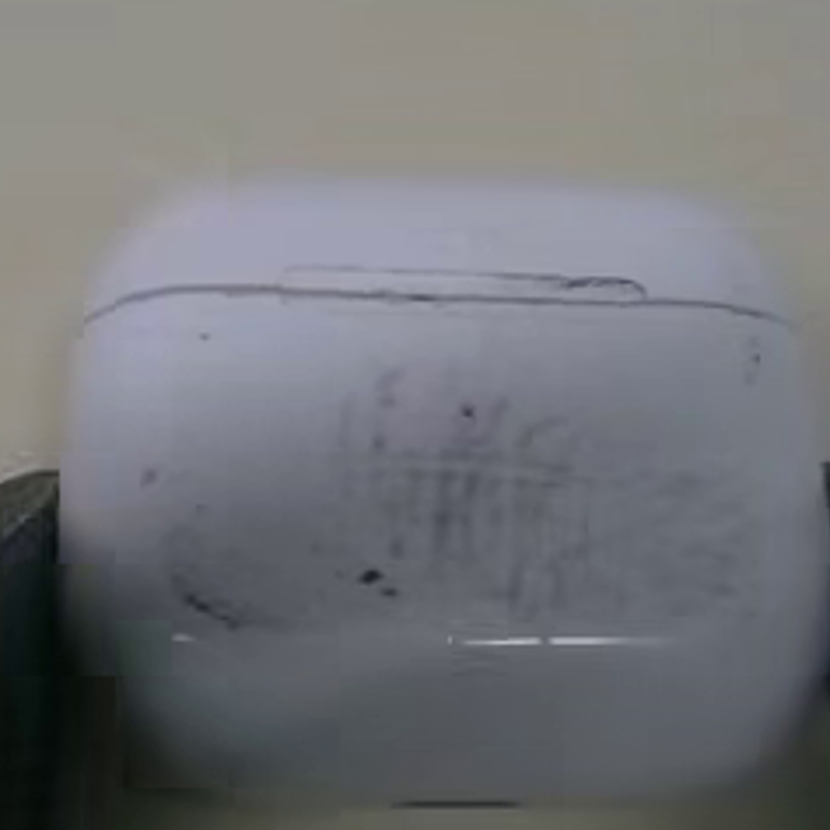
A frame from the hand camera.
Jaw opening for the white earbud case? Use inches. 2.0
